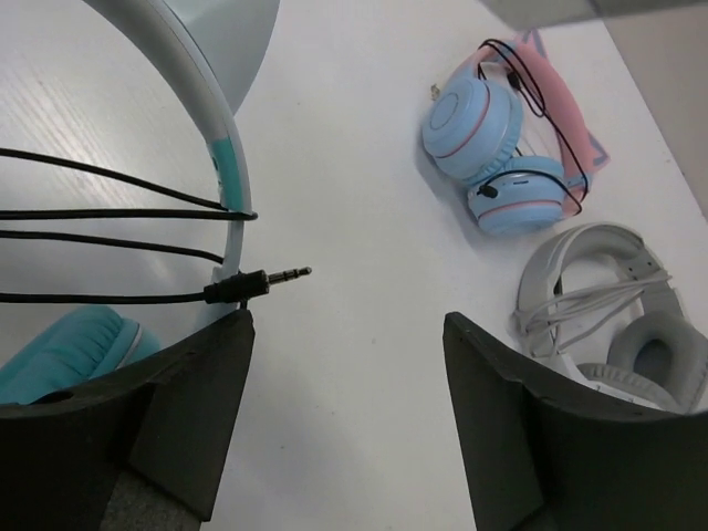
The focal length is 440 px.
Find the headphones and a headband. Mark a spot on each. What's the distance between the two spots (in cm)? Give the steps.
Headphones: at (520, 194), depth ≈ 33.6 cm
Headband: at (615, 242), depth ≈ 43.7 cm
Difference in the image plane ≈ 13.8 cm
Depth difference = 43.7 − 33.6 = 10.1 cm
Distance = √(difference in the image plane² + depth difference²) = √(13.8² + 10.1²) = 17.1 cm
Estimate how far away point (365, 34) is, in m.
0.376
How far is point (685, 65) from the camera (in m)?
0.502
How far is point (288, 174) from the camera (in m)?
0.329
